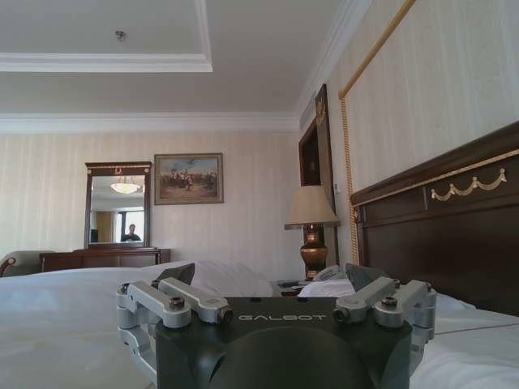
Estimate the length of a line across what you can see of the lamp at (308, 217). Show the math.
Physical span ≈ 54.4 cm
Opposite edges: (297, 191), (326, 257)
Span in pixels = √((326 − 297)² + (257 − 191)²) = 72 px
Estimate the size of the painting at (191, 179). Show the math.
Physical span ≈ 77.9 cm
Opposite edges: (155, 179), (222, 179)
Span in pixels = 222 − 155 = 67 px
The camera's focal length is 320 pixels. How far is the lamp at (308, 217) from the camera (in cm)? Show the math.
Distance from the camera = focal length × physical span / span in pixels = 320 × 54.4 / 72 = 241.8 cm
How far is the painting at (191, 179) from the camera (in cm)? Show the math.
Distance from the camera = focal length × physical span / span in pixels = 320 × 77.9 / 67 = 372.1 cm
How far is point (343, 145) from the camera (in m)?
2.335
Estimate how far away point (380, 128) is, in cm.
175.8
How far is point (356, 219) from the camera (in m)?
1.941
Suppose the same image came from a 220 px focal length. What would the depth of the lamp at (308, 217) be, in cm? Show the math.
Distance from the camera = focal length × physical span / span in pixels = 220 × 54.4 / 72 = 166.2 cm
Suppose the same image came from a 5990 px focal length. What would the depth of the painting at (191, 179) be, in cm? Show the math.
Distance from the camera = focal length × physical span / span in pixels = 5990 × 77.9 / 67 = 6964.5 cm
